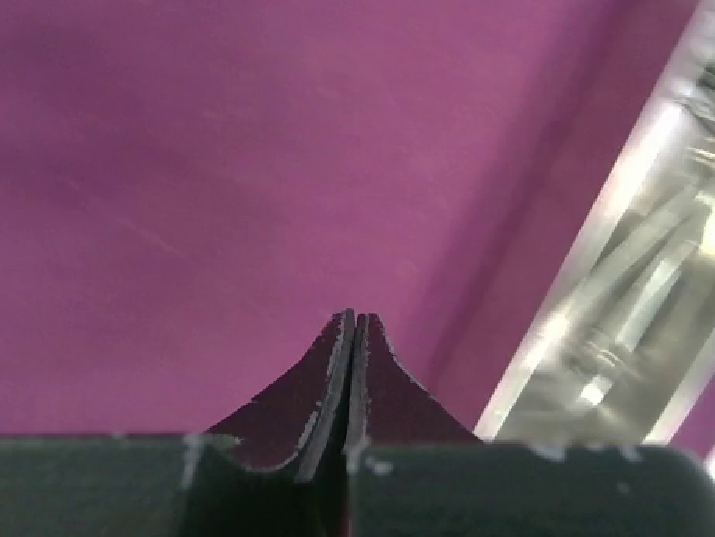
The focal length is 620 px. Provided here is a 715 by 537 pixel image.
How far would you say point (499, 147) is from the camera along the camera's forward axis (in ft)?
0.794

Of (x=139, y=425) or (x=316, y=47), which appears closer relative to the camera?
(x=316, y=47)

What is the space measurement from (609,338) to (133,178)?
11.19 inches

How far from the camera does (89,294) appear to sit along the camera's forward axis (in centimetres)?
19.0

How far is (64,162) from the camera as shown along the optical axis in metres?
0.169

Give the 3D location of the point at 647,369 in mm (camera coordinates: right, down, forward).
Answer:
(175, 61, 363)

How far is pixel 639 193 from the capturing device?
0.985ft

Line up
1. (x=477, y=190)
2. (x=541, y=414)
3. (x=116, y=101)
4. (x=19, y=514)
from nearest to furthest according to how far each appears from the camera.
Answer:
(x=19, y=514)
(x=116, y=101)
(x=477, y=190)
(x=541, y=414)

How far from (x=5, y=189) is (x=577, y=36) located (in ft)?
0.671

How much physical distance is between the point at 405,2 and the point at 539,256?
0.117m

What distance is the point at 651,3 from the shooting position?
0.224 meters

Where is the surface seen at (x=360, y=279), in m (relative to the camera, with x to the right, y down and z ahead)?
(0.001, 0.004, 0.241)

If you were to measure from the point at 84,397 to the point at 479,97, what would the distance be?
17.3cm

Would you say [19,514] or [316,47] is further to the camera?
[316,47]

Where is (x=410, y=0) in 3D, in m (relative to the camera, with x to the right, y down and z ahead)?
(0.017, -0.086, 0.194)

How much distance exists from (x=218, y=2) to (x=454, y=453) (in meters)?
0.164

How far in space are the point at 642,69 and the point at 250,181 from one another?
14.7 cm

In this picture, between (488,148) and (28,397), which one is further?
(488,148)

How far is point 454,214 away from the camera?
9.74 inches

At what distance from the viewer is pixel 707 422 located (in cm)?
49.5

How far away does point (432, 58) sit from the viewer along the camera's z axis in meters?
0.208

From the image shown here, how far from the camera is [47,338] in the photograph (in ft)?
0.626

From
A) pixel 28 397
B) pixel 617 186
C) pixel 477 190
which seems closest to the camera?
pixel 28 397
